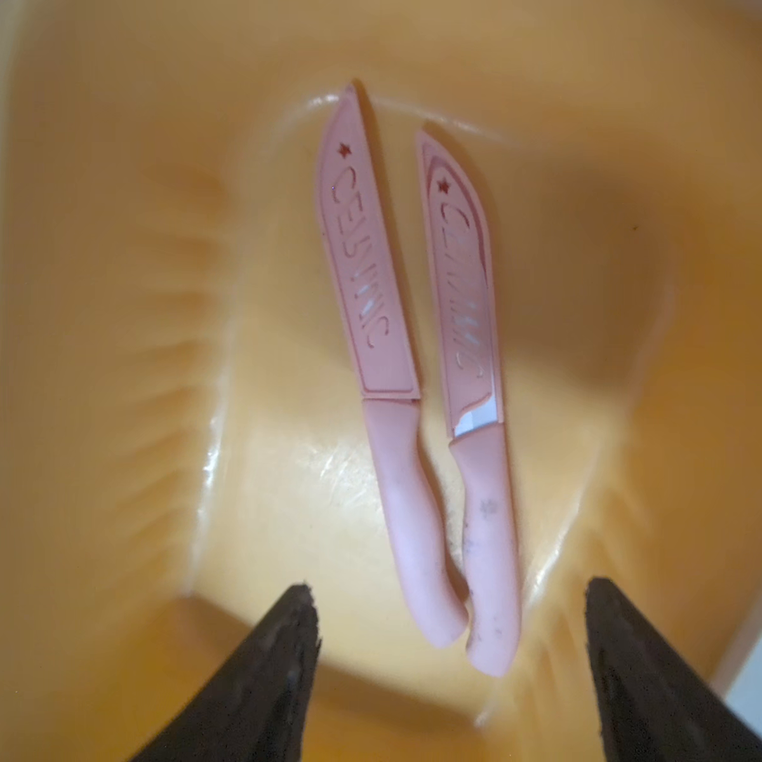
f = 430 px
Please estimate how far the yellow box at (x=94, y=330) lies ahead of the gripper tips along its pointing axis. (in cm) About 4 centimetres
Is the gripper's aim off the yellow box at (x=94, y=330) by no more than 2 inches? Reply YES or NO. NO
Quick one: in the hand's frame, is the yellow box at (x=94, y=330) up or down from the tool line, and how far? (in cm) Up: 5 centimetres
